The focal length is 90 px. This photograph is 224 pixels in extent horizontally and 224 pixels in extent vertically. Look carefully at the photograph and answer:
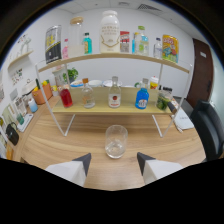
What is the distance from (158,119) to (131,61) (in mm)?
1727

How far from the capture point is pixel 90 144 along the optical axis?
354 millimetres

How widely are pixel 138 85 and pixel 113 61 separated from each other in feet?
4.58

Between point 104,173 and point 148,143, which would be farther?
point 148,143

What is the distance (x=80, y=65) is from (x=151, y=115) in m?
1.98

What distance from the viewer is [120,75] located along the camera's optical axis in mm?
1943

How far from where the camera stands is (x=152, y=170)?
65 mm

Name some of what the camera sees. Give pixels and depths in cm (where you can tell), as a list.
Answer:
- blue bottle (142,97): 25.3 cm
- table (60,145): 33.5 cm
- glass (116,141)
- red bottle (65,95): 26.1 cm
- rack (102,106): 29.3 cm

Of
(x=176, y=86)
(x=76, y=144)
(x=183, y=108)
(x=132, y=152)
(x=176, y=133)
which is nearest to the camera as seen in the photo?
(x=132, y=152)

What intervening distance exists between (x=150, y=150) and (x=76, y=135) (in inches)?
13.61

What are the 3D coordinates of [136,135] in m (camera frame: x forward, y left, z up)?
(0.389, -0.114, -0.107)

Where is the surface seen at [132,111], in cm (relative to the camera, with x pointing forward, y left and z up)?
(27.2, -6.5, 0.4)

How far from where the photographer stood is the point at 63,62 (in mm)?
168

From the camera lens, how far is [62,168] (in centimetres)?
6.6

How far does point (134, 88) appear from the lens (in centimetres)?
41.2

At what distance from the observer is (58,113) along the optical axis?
0.28 meters

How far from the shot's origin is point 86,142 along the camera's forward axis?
14.17 inches

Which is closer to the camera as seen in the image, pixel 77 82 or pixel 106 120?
pixel 106 120
